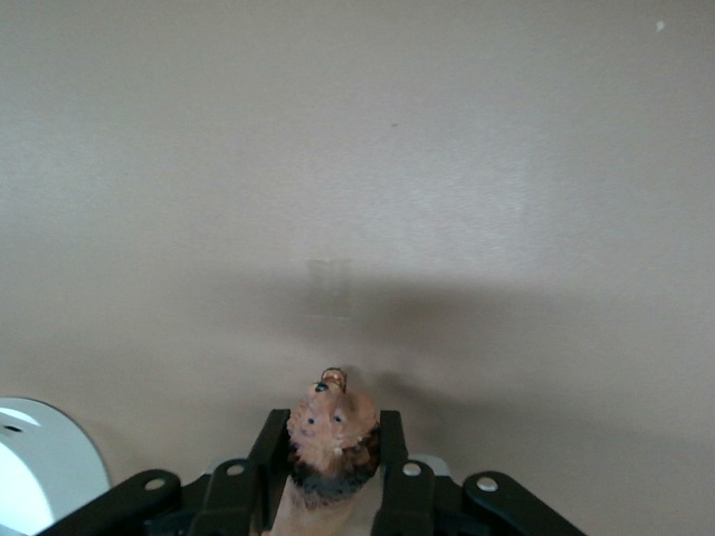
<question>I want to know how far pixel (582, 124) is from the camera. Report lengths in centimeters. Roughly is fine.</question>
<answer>20 centimeters.</answer>
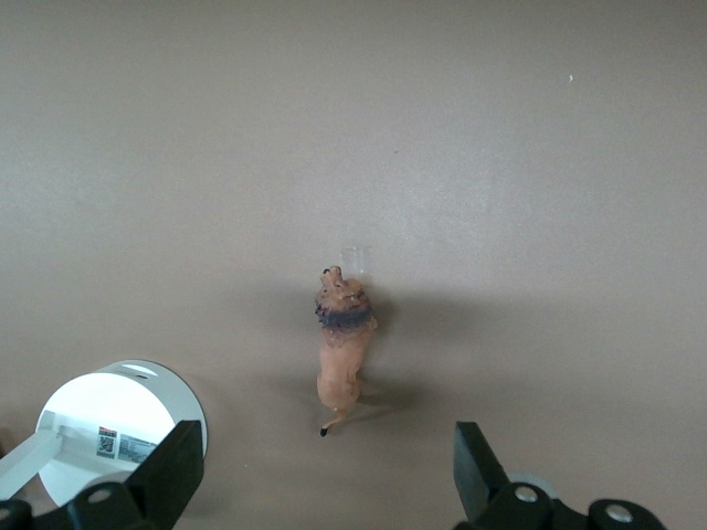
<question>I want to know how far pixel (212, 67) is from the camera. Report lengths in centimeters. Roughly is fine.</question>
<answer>32 centimeters.</answer>
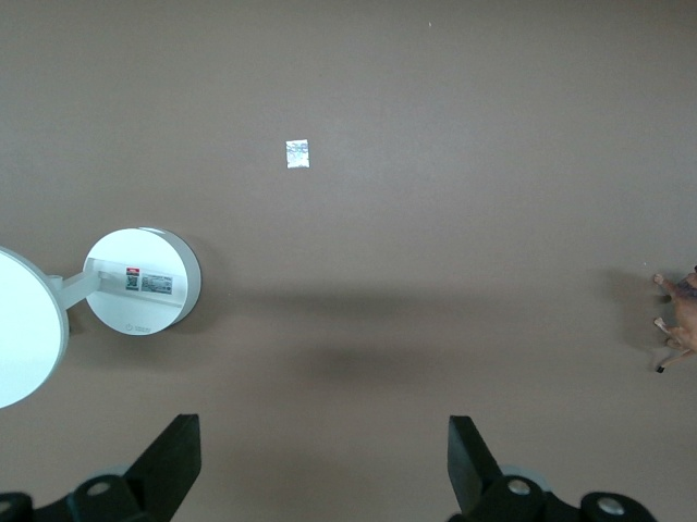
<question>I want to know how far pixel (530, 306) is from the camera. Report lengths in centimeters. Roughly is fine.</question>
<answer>47 centimeters.</answer>
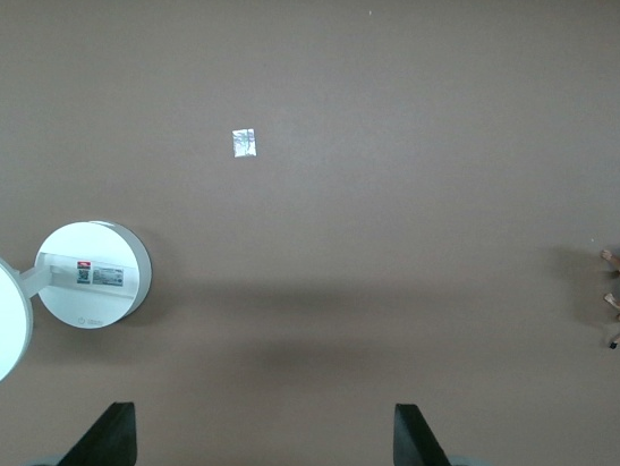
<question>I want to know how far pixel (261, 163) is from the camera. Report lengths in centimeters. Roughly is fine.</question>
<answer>49 centimeters.</answer>
